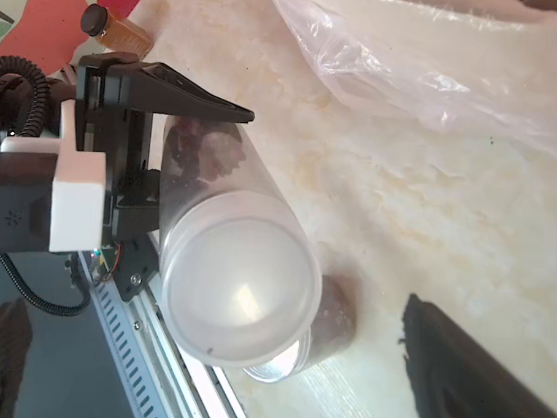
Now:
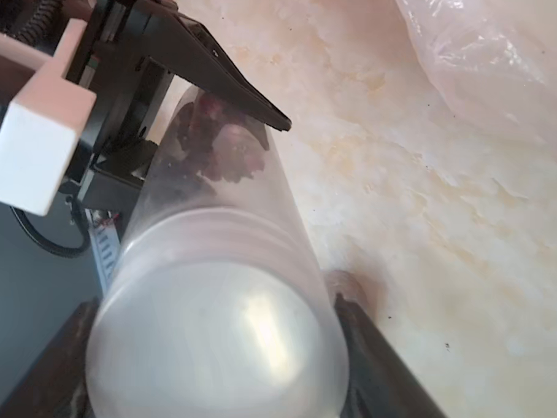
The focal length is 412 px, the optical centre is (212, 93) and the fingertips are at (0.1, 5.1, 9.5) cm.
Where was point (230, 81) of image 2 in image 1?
[198, 101]
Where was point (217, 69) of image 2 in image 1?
[185, 96]
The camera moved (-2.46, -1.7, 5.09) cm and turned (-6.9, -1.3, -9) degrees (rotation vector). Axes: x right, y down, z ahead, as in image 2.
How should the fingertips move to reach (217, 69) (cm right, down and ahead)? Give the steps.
In image 1: (185, 96)
Lens distortion: small
With the camera's turn undone = (185, 96) rotated by (6.9, 1.3, 9) degrees = (198, 43)
Parallax in y = 43 - 69 = -26 px
Pixels from centre = 43 - 93 = -50 px
Depth = (focal length * move down - pixels from centre * move ahead) / parallax = (412 * (-1.7) - (-50) * 5.09) / (-26) = (-700.4 - (-254.5)) / (-26) = -445.9 / (-26) = 17.1 cm
Right of the camera = (x - centre x) * depth / focal length = (217 - 212) * 17.1 / 412 = 0.2 cm
Down from the camera = (y - centre y) * depth / focal length = (69 - 93) * 17.1 / 412 = -1.0 cm
From the fingertips = (right, down, depth) - fingertips = (0.2, -1.0, 17.1) - (0.1, 5.1, 9.5) = (0.1, -6.1, 7.6) cm
If I closed now, would that point be between the fingertips? no
